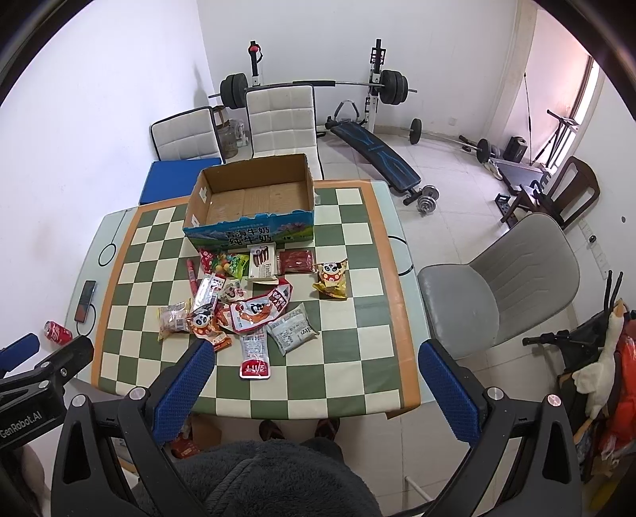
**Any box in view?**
yep

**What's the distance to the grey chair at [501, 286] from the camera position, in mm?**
Looks like 820mm.

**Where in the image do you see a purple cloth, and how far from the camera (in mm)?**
I can't tell, because I don't see any purple cloth.

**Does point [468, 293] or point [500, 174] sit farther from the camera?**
Probably point [500, 174].

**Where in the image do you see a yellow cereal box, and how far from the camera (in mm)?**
This photo doesn't show any yellow cereal box.

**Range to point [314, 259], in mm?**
It's about 631mm away.

